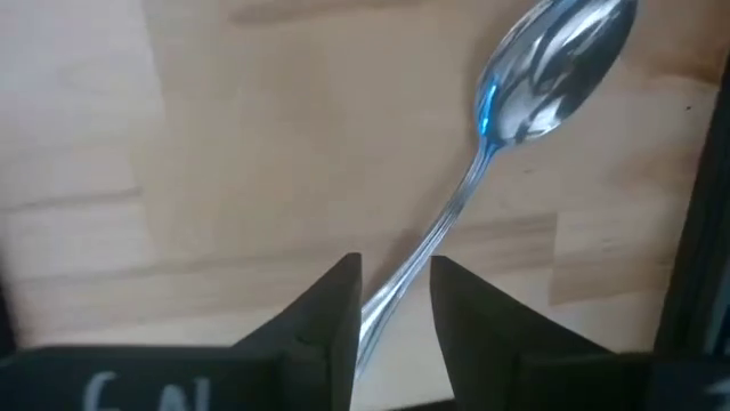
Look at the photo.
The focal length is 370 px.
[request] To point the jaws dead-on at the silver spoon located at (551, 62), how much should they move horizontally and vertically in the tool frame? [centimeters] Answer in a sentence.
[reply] The in-plane displacement from the gripper axis to the silver spoon located at (551, 62) amounts to 5.7 centimeters right and 5.8 centimeters up.
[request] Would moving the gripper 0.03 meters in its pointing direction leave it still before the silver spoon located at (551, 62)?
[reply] yes
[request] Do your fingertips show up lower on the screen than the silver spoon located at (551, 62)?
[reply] Yes.
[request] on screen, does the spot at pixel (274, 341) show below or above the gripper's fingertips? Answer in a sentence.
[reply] In the picture, the spot at pixel (274, 341) is below the gripper's fingertips.
